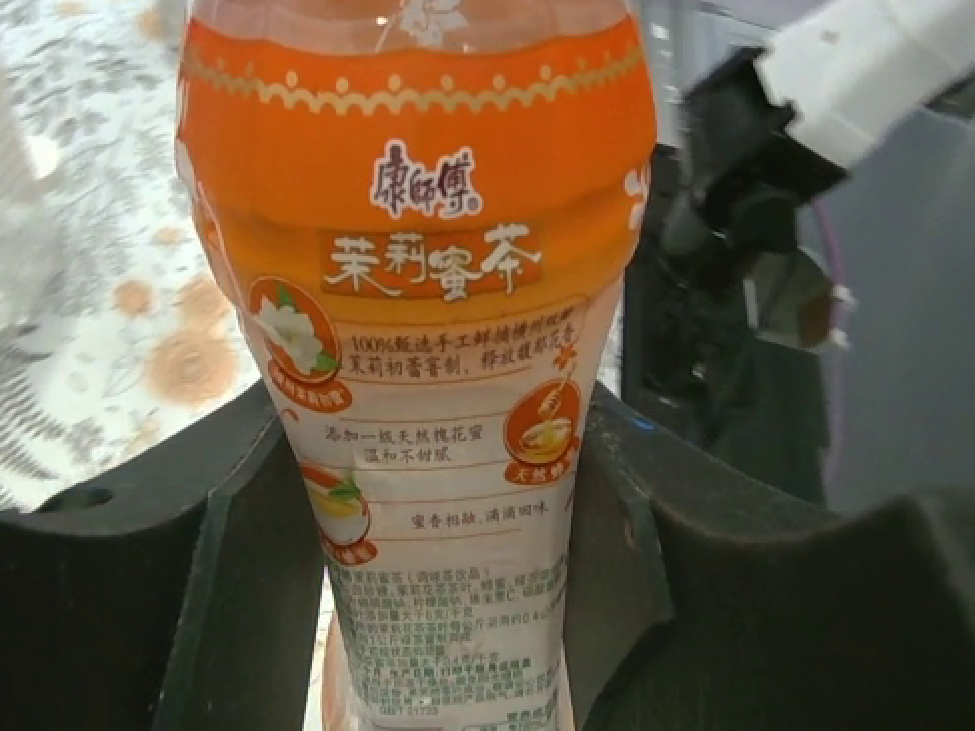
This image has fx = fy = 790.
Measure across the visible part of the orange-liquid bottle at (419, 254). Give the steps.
Physical size ≈ 4.6 cm
Opposite edges: (209, 254), (629, 254)
Size in pixels = 629 − 209 = 420 px
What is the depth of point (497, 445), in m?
0.095
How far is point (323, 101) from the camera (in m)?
0.072
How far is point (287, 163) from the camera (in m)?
0.074
